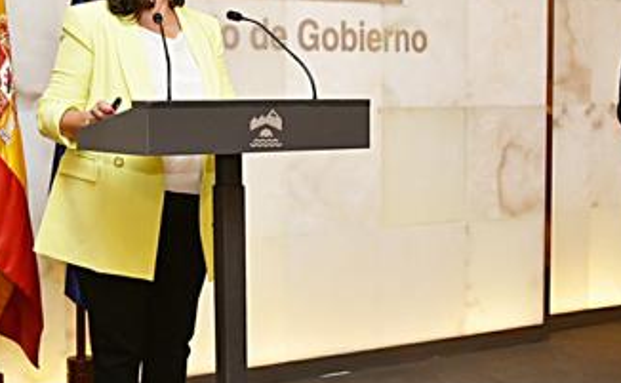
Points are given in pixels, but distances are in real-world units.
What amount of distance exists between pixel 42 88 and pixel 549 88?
2.38 m

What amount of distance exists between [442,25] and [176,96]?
2396 millimetres

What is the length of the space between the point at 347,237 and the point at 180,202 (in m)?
1.97

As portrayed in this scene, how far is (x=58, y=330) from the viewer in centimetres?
448

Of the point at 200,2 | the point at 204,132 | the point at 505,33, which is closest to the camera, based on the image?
the point at 204,132

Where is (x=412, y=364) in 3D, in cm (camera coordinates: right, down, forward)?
(43, 73, 517)

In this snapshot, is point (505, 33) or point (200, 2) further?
point (505, 33)

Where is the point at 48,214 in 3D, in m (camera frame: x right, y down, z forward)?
(-0.66, 0.06, 3.19)

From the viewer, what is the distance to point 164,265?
10.5 ft

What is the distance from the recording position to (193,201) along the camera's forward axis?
3173 mm

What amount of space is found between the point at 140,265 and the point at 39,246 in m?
0.28

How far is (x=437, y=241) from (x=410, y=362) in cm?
54

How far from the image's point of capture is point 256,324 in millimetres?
4870

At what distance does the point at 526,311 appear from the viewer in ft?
18.4

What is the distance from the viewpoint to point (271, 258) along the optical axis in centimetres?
487

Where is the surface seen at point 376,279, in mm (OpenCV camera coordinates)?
(275, 366, 5146)

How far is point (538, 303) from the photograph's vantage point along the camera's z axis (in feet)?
18.4

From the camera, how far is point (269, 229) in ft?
15.9

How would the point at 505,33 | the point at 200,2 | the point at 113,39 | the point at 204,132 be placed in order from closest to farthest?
the point at 204,132
the point at 113,39
the point at 200,2
the point at 505,33

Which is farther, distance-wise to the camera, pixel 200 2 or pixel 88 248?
pixel 200 2

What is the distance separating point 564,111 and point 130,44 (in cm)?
319

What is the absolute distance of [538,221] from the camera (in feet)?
18.4
